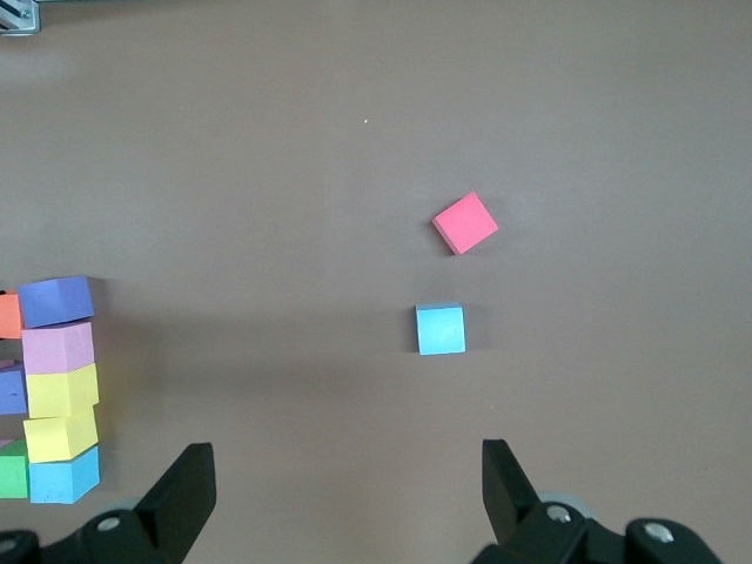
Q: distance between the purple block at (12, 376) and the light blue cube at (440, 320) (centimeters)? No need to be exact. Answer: 60
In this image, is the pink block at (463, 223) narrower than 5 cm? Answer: No
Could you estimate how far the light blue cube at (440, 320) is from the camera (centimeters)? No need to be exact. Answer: 60
